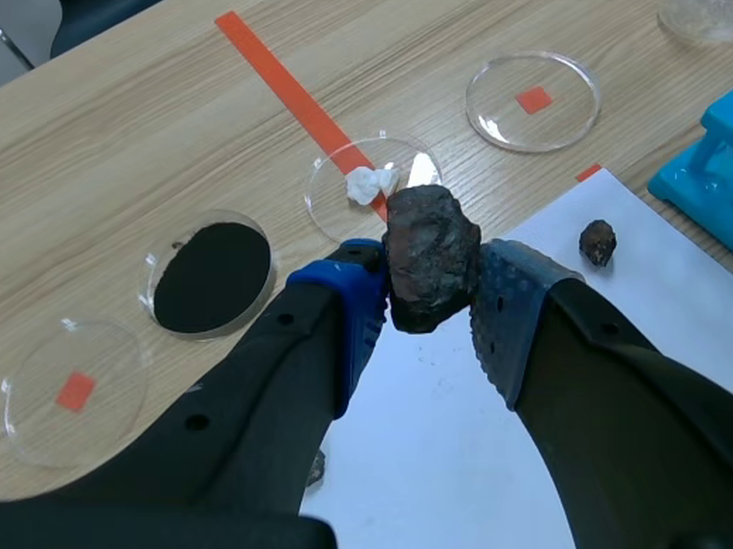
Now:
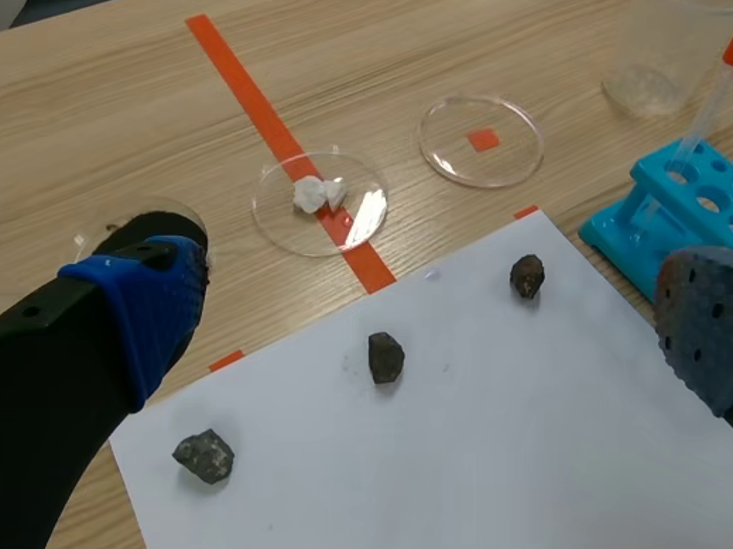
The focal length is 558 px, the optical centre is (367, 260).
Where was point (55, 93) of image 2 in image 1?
[104, 117]
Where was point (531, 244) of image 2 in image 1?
[598, 207]
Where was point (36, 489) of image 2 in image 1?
on the gripper
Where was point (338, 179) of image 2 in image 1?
[389, 166]
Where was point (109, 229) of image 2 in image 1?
[175, 247]
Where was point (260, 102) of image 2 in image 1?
[300, 95]
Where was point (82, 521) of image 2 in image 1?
hidden
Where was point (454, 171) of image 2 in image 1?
[506, 139]
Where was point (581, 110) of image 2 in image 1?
[637, 50]
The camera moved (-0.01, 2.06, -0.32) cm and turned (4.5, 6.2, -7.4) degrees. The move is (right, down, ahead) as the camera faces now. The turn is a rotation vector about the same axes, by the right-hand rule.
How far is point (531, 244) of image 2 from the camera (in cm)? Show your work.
Same point in image 1: (598, 207)
Lens distortion: small
Corrected for the turn = (598, 207) rotated by (-4.5, -6.2, 7.4) degrees = (532, 277)
Disparity in y = 277 − 244 = 33 px
Pixels from centre = 277 − 260 = 17 px
Depth = (focal length × move down − pixels from centre × move ahead) ÷ disparity = (558 × 2.06 − 17 × (-0.32)) ÷ 33 = (1149.48 − (-5.44)) ÷ 33 = 1154.92 ÷ 33 = 35.0 cm
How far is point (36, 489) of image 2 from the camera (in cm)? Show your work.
Same point in image 1: it moves with the camera, so can't triangulate
Estimated depth ≈ 7.3 cm
